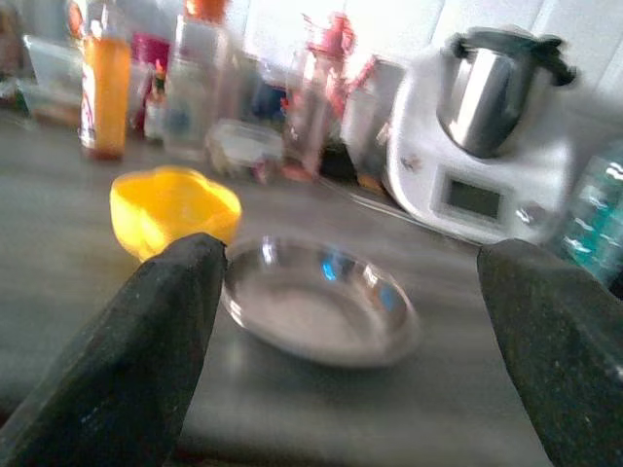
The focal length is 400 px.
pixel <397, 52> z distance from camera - 79 cm
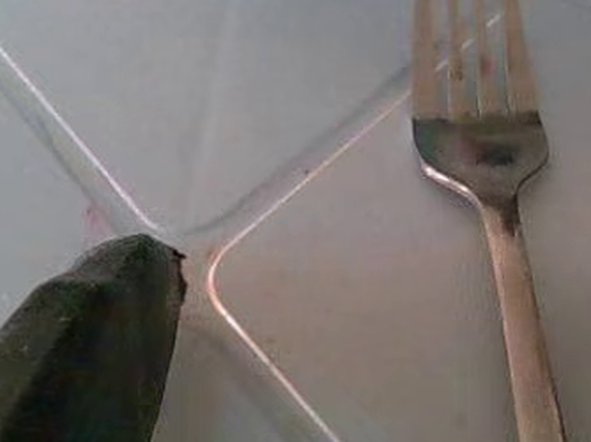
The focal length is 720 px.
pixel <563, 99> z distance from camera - 13 cm
